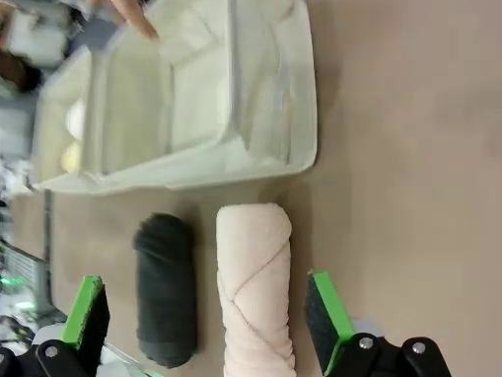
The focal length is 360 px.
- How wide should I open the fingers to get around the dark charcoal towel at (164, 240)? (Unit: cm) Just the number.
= 7.9
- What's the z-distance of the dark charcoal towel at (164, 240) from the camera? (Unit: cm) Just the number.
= 46.7
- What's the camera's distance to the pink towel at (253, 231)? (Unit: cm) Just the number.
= 34.3
